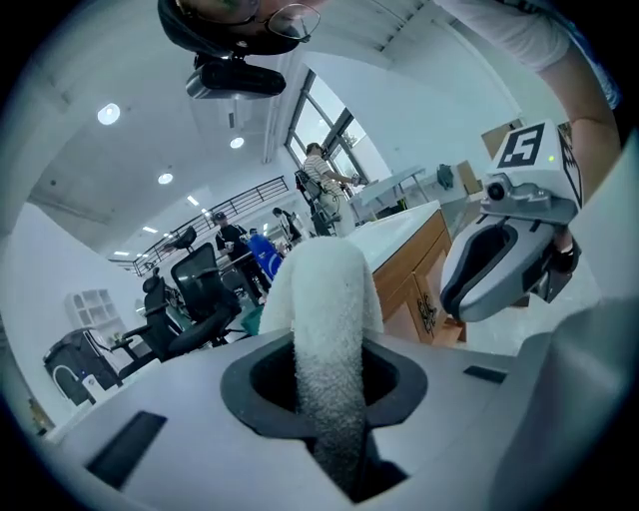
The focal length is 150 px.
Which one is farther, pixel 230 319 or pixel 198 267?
pixel 198 267

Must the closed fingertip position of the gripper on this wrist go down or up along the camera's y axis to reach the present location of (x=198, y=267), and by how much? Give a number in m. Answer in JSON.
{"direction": "down", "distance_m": 0.073}

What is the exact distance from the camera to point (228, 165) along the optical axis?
500.6 cm

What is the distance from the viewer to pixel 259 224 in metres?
5.906

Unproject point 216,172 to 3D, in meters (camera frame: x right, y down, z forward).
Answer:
(-4.088, -3.248, 4.825)

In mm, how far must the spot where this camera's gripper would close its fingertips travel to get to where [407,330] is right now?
365

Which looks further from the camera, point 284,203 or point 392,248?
point 284,203

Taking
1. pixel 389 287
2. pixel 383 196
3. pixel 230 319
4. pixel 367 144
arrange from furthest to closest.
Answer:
pixel 367 144
pixel 383 196
pixel 230 319
pixel 389 287

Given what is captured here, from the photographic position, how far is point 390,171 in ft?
8.961

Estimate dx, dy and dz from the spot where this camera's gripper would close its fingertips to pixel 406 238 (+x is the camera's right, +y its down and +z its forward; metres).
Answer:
(0.215, -0.096, 0.247)

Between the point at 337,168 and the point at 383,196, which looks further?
the point at 337,168

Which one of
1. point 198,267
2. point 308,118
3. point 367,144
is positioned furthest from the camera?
point 308,118

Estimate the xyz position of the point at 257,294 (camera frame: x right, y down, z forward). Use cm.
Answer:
(-97.4, 62.9, 219.6)

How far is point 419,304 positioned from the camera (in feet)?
1.188

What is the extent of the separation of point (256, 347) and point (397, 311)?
13.97 inches

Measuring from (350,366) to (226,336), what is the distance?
147.1cm

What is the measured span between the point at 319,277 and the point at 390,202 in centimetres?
252.1

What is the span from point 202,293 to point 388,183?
245.7cm

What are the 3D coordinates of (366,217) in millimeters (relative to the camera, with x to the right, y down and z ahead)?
(698, -558, 2160)

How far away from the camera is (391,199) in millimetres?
2184

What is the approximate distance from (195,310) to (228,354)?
1569 mm

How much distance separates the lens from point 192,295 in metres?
1.106

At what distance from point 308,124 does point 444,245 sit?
5.661 metres

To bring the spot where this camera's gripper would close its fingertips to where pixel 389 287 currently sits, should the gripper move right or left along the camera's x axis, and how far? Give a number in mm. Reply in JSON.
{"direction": "right", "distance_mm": 150}

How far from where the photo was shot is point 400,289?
0.334 m

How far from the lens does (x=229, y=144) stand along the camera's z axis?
439.8 centimetres

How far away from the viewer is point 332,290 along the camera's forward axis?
0.307 ft
